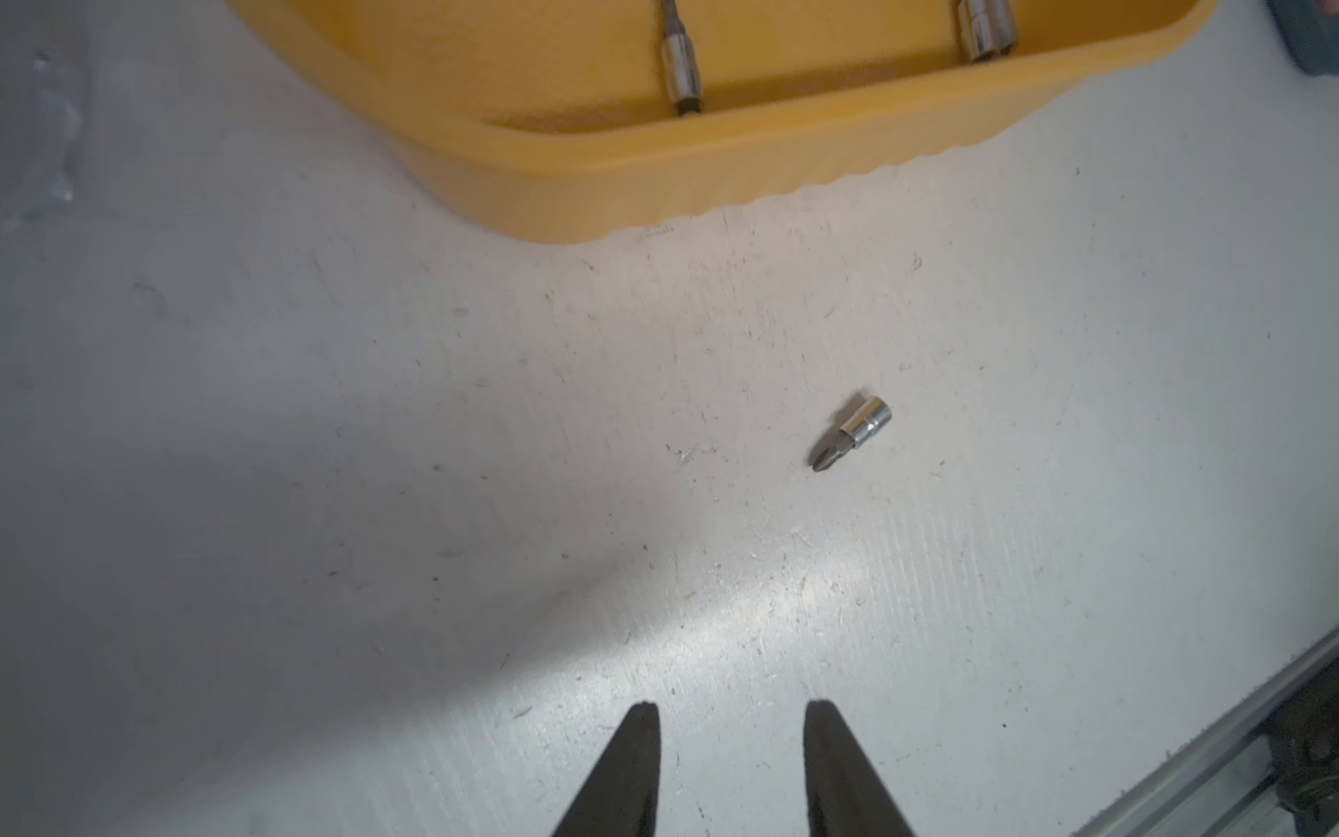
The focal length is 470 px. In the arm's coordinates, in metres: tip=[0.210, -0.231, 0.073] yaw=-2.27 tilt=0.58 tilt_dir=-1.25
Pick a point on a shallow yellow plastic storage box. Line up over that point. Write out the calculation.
Shallow yellow plastic storage box: at (513, 97)
Going straight down, the gripper lands at: (632, 604)
Error right in the image ≈ -0.036 m
Error up in the image ≈ 0.142 m
Image right, in the arm's axes = (cos(yaw), sin(yaw)) = (cos(-2.27), sin(-2.27)) = (-0.644, -0.765)
Image up, in the arm's axes = (-sin(yaw), cos(yaw)) = (0.765, -0.644)
Move = error right * image right + error up * image up = -0.036 * (-0.644, -0.765) + 0.142 * (0.765, -0.644) = (0.132, -0.064) m
Goal = tip + move = (0.210, -0.231) + (0.132, -0.064) = (0.342, -0.295) m
Distance to move = sqrt(0.132^2 + (-0.064)^2) = 0.147 m
Already lined up (within 0.02 m)? 0.147 >= 0.02, so no
